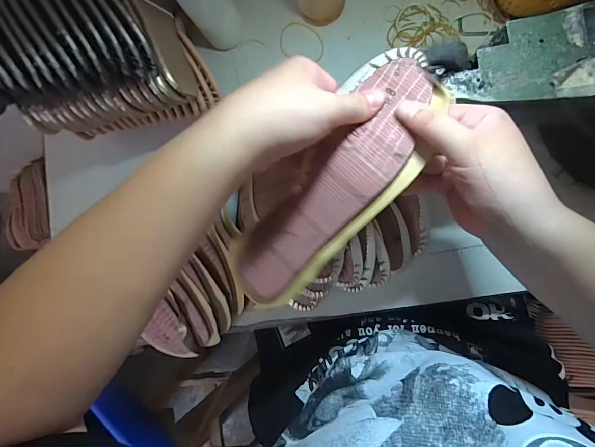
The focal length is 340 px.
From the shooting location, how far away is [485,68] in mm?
245

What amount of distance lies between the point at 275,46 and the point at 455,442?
19.33 inches

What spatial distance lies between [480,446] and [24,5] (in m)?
0.479

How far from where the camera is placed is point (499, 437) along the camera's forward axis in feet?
0.648

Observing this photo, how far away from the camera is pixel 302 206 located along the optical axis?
279 millimetres

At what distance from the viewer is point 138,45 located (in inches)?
12.44

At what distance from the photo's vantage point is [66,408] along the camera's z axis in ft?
0.686

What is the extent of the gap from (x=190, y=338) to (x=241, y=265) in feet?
0.643

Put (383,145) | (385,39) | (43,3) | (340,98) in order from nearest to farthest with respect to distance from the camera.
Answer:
(340,98), (383,145), (43,3), (385,39)

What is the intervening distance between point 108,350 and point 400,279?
1.054ft

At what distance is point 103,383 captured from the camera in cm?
22.4

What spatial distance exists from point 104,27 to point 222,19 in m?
0.172

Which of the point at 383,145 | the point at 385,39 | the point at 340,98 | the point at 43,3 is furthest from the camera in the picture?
the point at 385,39

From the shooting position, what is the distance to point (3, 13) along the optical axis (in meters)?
0.303

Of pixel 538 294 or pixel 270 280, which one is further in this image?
pixel 270 280

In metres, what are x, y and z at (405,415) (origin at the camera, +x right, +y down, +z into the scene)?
(0.077, 0.135, 0.232)

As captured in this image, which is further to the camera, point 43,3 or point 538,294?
point 43,3

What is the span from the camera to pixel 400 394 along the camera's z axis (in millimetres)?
244

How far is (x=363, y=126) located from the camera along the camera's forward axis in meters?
0.253

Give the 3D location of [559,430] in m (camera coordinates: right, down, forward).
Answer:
(0.158, 0.125, 0.188)

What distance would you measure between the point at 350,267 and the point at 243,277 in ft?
0.438

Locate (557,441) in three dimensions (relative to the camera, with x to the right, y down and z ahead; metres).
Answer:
(0.149, 0.125, 0.179)

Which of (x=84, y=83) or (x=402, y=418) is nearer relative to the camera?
(x=402, y=418)
